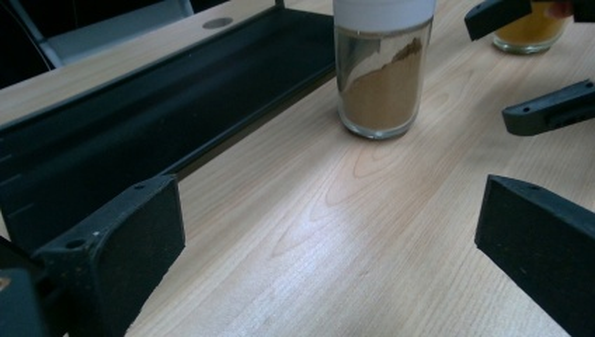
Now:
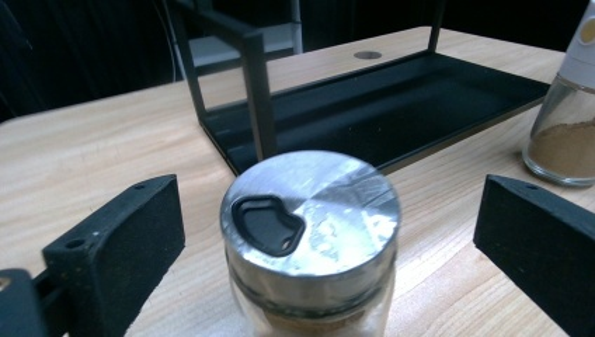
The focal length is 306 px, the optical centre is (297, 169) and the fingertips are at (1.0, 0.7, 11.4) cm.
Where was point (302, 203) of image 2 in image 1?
out of view
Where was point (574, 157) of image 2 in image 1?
[372, 109]
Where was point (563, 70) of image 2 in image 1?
[338, 18]
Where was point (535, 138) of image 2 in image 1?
[343, 95]
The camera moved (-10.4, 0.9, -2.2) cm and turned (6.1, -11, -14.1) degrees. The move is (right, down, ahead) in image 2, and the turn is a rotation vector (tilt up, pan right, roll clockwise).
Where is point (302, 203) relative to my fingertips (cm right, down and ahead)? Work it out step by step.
Same point in image 1: out of view, so can't triangulate
Estimated depth ≈ 9.4 cm
Right of the camera = (x - centre x) * depth / focal length = (302 - 297) * 9.4 / 306 = 0.2 cm
Down from the camera = (y - centre y) * depth / focal length = (203 - 169) * 9.4 / 306 = 1.0 cm
From the fingertips = (right, down, depth) - fingertips = (0.2, 1.0, 9.4) - (1.0, 0.7, 11.4) = (-0.8, 0.3, -2.0) cm
If I closed now, would that point be between the fingertips? yes
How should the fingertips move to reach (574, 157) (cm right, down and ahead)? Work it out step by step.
Same point in image 1: (372, 109)
Lens distortion: small
With the camera's turn undone = (372, 109) rotated by (-6.1, 11, 14.1) degrees = (446, 168)
Parallax in x = 446 - 574 = -128 px
Pixels from centre = 446 - 297 = 149 px
Depth = (focal length * move right - pixels from centre * move ahead) / parallax = (306 * (-10.4) - 149 * (-2.2)) / (-128) = (-3182.4 - (-327.8)) / (-128) = -2854.6 / (-128) = 22.3 cm
Right of the camera ≈ 20.4 cm
Down from the camera ≈ -0.8 cm
From the fingertips = (right, down, depth) - fingertips = (20.4, -0.8, 22.3) - (1.0, 0.7, 11.4) = (19.4, -1.5, 10.9) cm
If I closed now, would that point be between the fingertips? no
